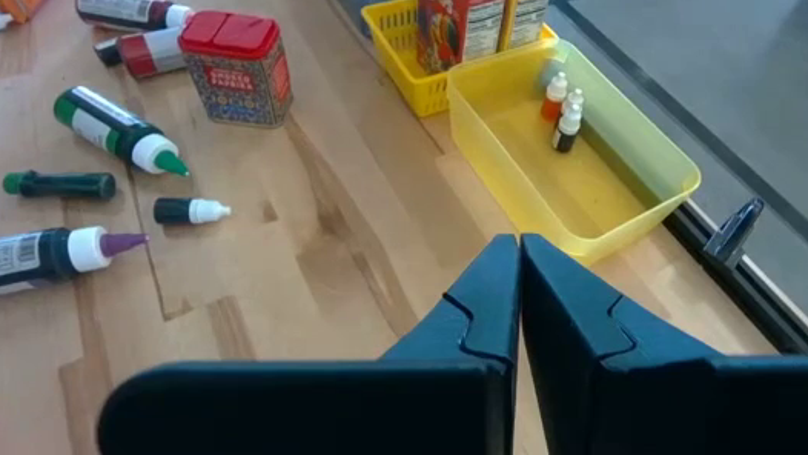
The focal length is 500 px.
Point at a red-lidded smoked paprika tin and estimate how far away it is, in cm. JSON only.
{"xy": [229, 40], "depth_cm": 36.6}
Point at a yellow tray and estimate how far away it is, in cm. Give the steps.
Position in the image: (587, 195)
Edge pixels: (499, 202), (615, 86)
Size in the image = sqrt((615 - 499)^2 + (202 - 86)^2) = 164 px
Actual size: about 13.9 cm
Depth = focal length * actual size / size in the image = 500 * 13.9 / 164 = 42.4 cm
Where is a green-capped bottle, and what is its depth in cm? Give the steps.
Position in the image: (103, 123)
Edge pixels: (113, 153), (134, 116)
Size in the image = sqrt((134 - 113)^2 + (153 - 116)^2) = 43 px
Actual size: about 3.1 cm
Depth = focal length * actual size / size in the image = 500 * 3.1 / 43 = 36.0 cm
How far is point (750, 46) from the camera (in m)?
2.097
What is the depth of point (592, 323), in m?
0.067
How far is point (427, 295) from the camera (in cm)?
34.8
